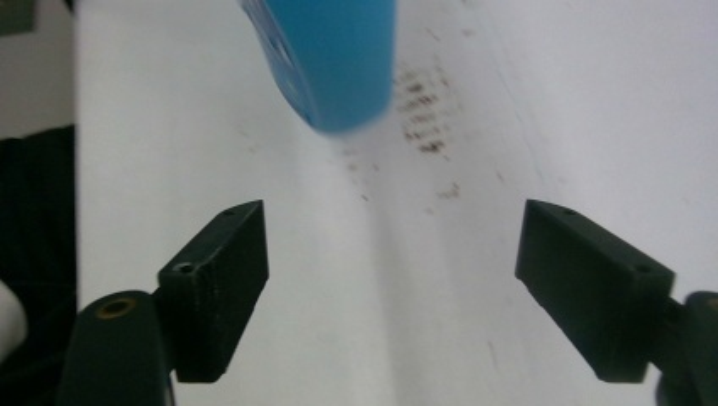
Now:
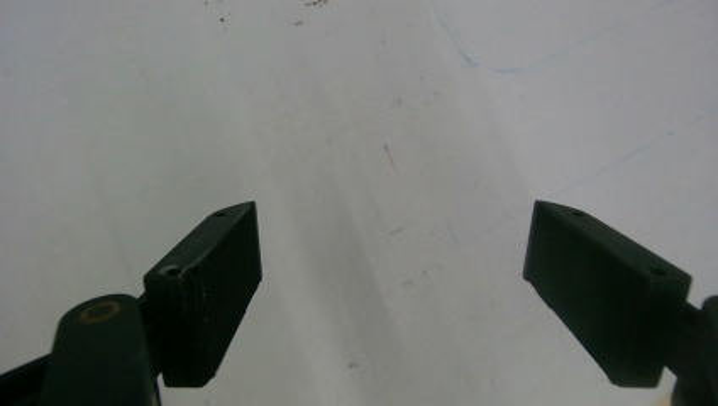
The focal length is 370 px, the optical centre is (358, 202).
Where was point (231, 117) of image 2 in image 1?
[355, 285]
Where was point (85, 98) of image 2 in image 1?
hidden
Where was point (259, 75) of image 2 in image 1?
[387, 252]
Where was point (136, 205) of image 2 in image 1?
[261, 348]
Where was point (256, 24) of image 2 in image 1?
[392, 206]
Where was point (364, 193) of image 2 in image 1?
[463, 385]
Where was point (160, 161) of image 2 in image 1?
[289, 312]
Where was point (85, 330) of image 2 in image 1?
on the gripper
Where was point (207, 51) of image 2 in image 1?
[347, 223]
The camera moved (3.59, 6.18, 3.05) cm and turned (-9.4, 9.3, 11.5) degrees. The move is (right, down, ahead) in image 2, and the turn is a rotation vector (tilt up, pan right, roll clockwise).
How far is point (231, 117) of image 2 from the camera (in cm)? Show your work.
In image 1: (355, 285)
Lens distortion: small
With the camera's turn undone = (355, 285) rotated by (9.4, -9.3, -11.5) degrees = (306, 229)
Disparity in y = 229 - 117 = 112 px
Pixels from centre = 229 - 202 = 27 px
Depth = (focal length * move down - pixels from centre * move ahead) / disparity = (370 * 6.18 - 27 * 3.05) / 112 = (2286.6 - 82.35) / 112 = 2204.25 / 112 = 19.7 cm
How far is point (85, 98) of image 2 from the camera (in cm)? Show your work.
In image 1: hidden, so can't triangulate
Depth: about 18.9 cm
